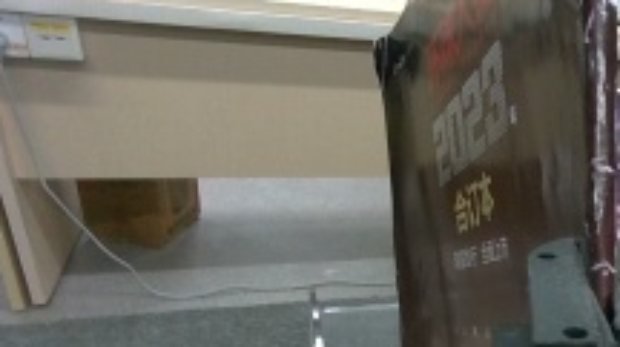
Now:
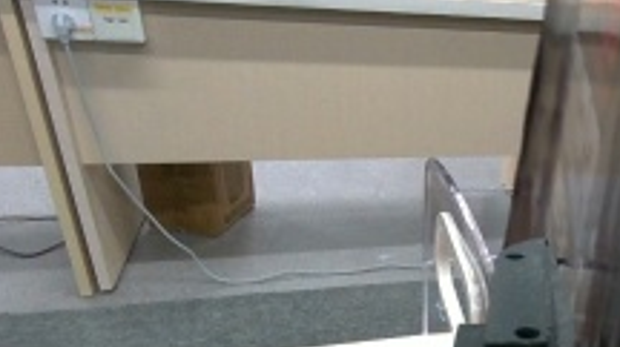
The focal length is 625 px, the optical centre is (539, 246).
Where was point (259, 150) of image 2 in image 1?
[200, 168]
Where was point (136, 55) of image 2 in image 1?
[73, 73]
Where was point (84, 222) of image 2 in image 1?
[16, 236]
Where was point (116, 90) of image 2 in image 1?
[52, 106]
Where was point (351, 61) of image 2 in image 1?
[296, 84]
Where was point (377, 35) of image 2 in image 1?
[323, 59]
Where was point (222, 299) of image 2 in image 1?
[161, 315]
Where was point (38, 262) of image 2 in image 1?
out of view
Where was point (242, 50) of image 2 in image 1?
[185, 70]
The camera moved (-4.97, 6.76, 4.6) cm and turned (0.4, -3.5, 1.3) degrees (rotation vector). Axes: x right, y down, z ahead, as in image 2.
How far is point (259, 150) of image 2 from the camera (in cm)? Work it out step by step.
In image 1: (200, 168)
Lens distortion: small
Corrected for the turn = (200, 168) rotated by (-0.4, 3.5, -1.3) degrees = (247, 182)
Disparity in y = 182 − 150 = 32 px
Pixels from centre = 182 − 246 = -64 px
Depth = (focal length × move down − pixels from centre × move ahead) ÷ disparity = (625 × 6.76 − (-64) × 4.6) ÷ 32 = (4225 − (-294.4)) ÷ 32 = 4519.4 ÷ 32 = 141.2 cm
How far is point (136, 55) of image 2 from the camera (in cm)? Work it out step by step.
In image 1: (73, 73)
Lens distortion: small
Corrected for the turn = (73, 73) rotated by (-0.4, 3.5, -1.3) degrees = (127, 95)
Disparity in y = 95 − 55 = 40 px
Pixels from centre = 95 − 246 = -151 px
Depth = (focal length × move down − pixels from centre × move ahead) ÷ disparity = (625 × 6.76 − (-151) × 4.6) ÷ 40 = (4225 − (-694.6)) ÷ 40 = 4919.6 ÷ 40 = 123.0 cm
